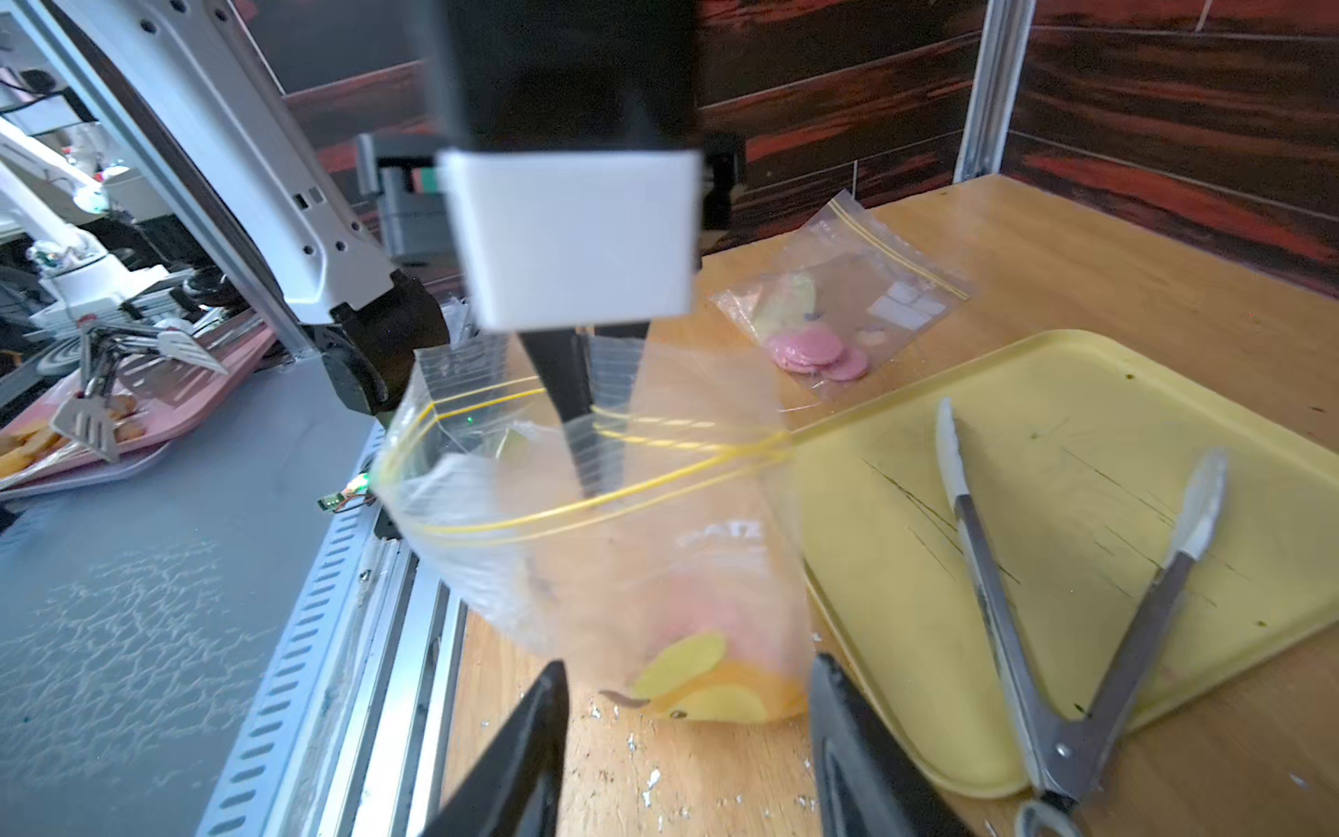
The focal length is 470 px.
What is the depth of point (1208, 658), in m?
0.220
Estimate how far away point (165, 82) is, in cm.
24.9
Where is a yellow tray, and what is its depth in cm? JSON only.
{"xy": [1085, 428], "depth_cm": 32.5}
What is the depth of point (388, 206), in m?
0.120
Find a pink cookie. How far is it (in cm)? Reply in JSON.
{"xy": [848, 367], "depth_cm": 41.5}
